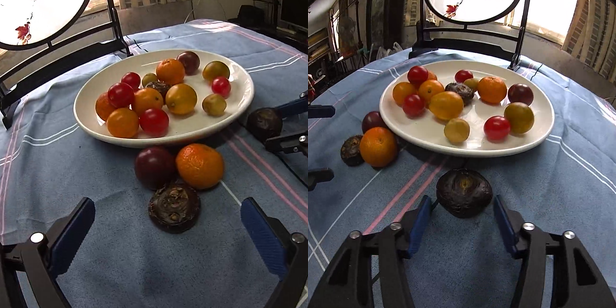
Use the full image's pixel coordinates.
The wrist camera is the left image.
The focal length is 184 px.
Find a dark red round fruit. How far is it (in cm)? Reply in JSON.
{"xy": [155, 166], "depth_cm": 15.1}
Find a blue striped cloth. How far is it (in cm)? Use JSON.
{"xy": [50, 180], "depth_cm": 18.6}
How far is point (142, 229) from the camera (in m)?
0.140
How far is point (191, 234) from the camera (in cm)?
13.3
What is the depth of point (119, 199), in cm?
16.2
